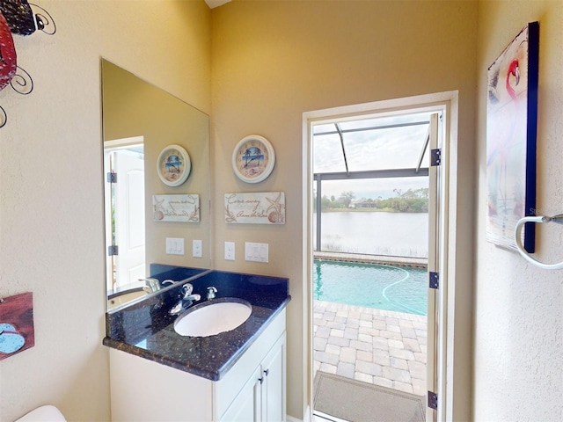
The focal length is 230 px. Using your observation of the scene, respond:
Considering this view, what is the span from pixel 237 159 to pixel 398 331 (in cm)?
277

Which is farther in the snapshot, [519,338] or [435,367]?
[435,367]

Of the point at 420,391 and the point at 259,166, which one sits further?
the point at 420,391

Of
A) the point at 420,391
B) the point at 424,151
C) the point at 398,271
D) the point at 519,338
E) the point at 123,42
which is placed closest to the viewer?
the point at 519,338

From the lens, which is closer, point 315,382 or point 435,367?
point 435,367

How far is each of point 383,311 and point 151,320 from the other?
3.17 meters

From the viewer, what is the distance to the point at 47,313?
792mm

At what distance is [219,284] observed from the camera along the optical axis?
1614mm

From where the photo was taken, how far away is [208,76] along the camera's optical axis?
1617mm

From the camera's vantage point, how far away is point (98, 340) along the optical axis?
954 millimetres

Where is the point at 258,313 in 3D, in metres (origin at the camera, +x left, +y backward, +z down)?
(0.13, -1.22, 0.55)

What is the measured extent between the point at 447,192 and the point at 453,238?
0.87 ft

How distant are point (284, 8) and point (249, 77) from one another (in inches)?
18.4

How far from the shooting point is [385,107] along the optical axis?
4.42 feet

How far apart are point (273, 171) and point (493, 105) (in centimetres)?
109

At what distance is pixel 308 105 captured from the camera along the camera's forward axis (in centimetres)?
140

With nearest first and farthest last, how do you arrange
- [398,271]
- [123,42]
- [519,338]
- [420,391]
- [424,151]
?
[519,338] < [123,42] < [420,391] < [424,151] < [398,271]

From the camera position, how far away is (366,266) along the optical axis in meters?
5.28

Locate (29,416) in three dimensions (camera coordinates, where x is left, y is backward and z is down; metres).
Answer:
(0.80, -0.72, 0.65)

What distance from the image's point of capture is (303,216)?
4.75ft

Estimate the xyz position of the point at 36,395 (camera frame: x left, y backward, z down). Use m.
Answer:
(0.82, -0.76, 0.62)

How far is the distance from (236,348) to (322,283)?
395 cm

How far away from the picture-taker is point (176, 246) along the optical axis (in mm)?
1463
